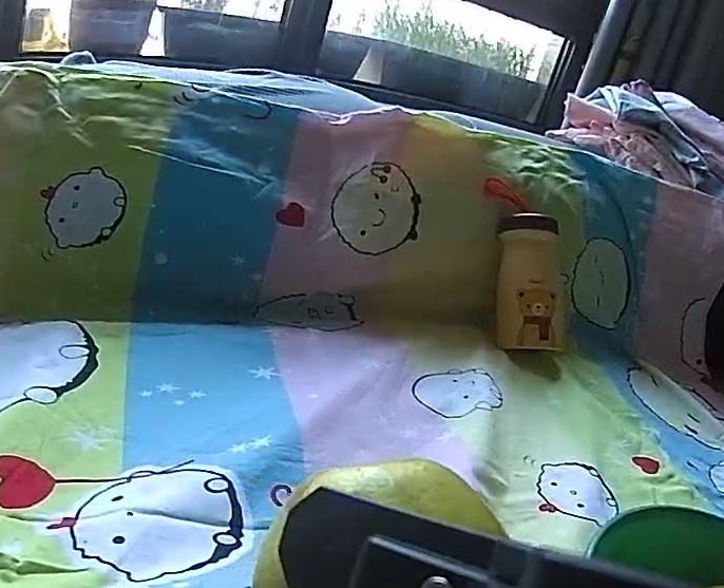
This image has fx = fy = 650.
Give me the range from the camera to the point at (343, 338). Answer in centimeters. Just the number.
57.4
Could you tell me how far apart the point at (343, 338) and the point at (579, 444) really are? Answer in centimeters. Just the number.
22.4
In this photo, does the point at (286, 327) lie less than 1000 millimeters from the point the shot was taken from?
Yes.
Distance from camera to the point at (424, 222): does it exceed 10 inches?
Yes.
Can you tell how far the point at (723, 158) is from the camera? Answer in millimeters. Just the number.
801
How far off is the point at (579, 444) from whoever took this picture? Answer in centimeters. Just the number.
50.0
